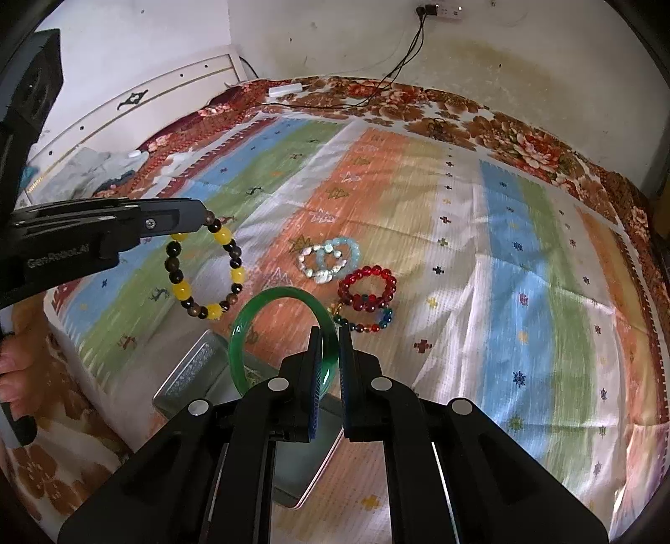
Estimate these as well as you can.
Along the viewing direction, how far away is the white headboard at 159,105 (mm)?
Relative to the camera, the white headboard at 159,105 sits at a depth of 671 mm.
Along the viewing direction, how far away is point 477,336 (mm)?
Relative to the camera, point 477,336 sits at a depth of 267 mm.
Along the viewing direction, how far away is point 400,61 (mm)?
Relative to the camera, point 400,61 sits at a depth of 708 mm.
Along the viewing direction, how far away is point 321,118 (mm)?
Relative to the camera, point 321,118 sits at a depth of 687 mm.
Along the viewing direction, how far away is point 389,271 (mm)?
Relative to the camera, point 389,271 sits at a depth of 322 mm.
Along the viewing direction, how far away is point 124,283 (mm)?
Relative to the camera, point 124,283 sits at a depth of 301 mm.
